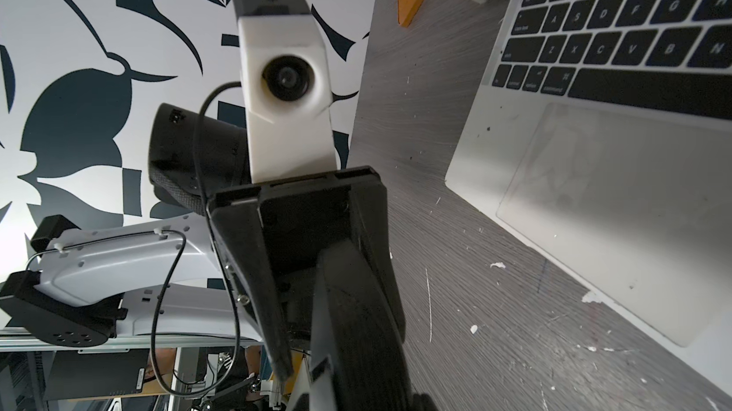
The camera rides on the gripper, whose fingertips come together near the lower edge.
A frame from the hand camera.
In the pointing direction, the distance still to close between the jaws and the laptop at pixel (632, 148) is 10.6 cm.
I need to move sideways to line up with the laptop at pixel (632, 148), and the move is 14.5 cm right.
